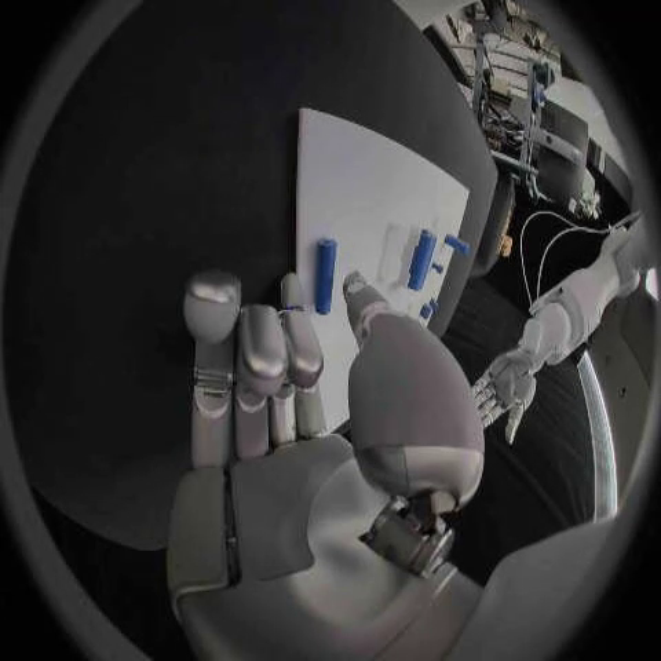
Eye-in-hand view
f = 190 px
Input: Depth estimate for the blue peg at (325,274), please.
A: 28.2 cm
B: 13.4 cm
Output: B
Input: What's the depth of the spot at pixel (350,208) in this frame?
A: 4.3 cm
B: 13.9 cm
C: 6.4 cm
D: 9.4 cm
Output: B
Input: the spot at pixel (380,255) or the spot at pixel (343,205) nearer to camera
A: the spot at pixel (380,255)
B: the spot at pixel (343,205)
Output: B
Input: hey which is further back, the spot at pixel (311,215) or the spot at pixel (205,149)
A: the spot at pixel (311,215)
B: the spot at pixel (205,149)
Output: A
